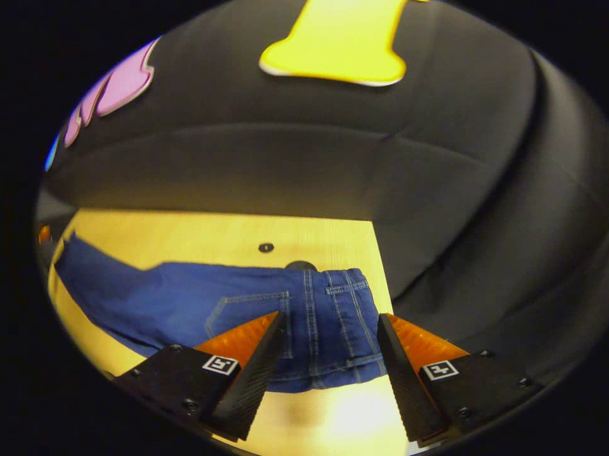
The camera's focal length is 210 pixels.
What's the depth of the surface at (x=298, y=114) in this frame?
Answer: about 9.5 inches
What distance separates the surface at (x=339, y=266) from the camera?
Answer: about 12.9 inches
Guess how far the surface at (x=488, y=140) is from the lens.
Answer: about 8.4 inches
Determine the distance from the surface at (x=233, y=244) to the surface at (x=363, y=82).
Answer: about 14.5 inches
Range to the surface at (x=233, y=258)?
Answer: about 13.4 inches
